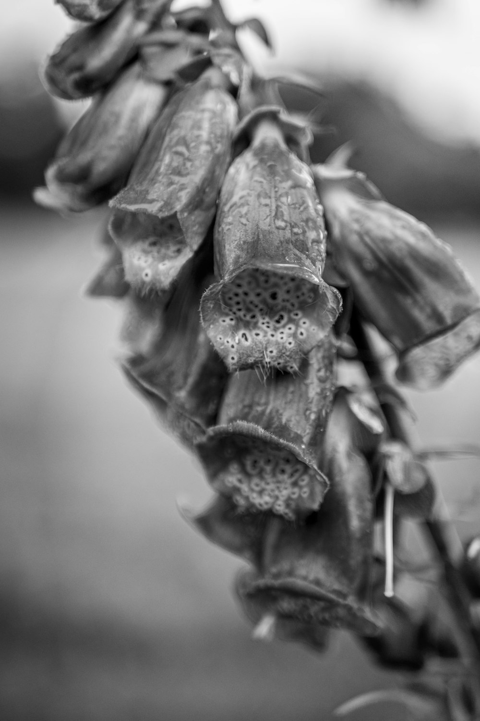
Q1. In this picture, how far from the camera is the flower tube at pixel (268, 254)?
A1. 7.0 in

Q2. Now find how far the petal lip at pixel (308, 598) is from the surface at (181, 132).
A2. 3.5 in

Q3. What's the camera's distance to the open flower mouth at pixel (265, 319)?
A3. 7.2 in

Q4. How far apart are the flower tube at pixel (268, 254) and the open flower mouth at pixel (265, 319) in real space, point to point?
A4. 0.5 in

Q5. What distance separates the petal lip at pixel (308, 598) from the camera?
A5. 7.9 in

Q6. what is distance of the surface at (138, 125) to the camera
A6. 8.0 in

